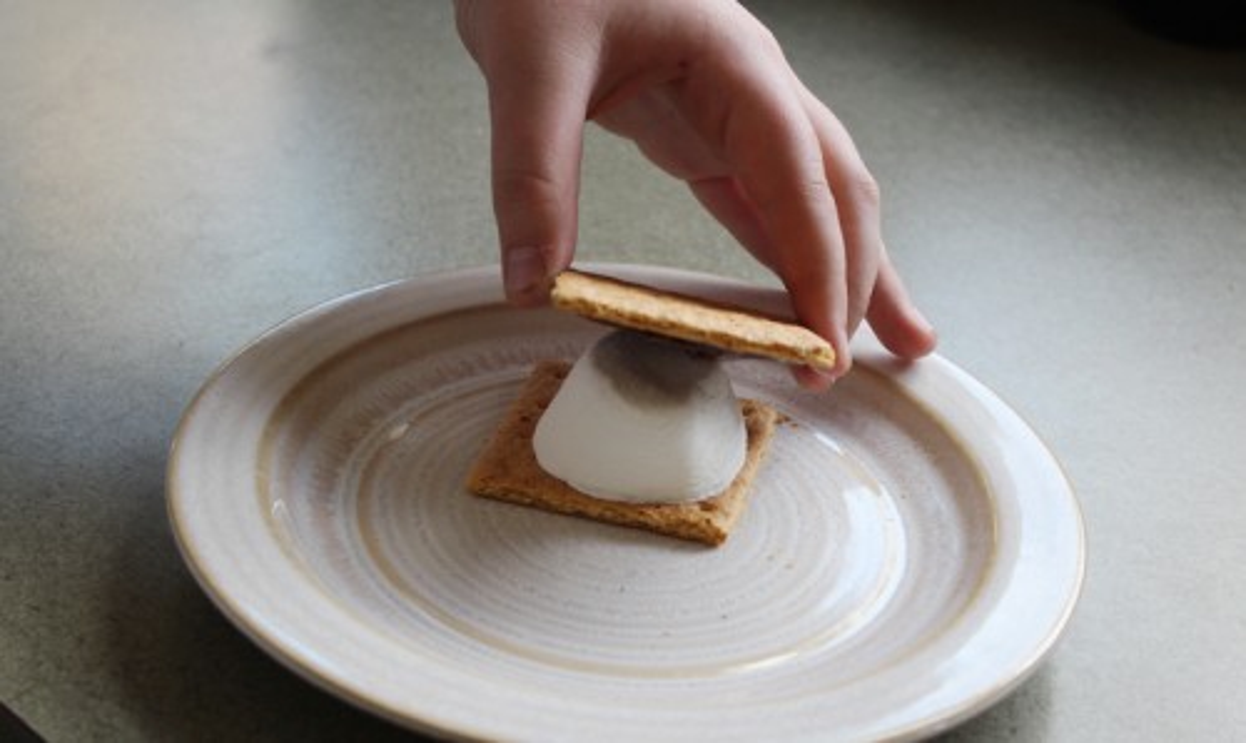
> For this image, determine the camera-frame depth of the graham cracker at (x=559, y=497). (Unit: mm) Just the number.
546
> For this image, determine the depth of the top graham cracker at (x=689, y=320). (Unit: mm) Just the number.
516
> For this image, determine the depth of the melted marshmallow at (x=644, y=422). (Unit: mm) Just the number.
554
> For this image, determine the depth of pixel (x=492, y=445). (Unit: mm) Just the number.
564
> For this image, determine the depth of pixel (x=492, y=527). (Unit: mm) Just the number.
540
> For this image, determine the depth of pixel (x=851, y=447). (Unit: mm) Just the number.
586
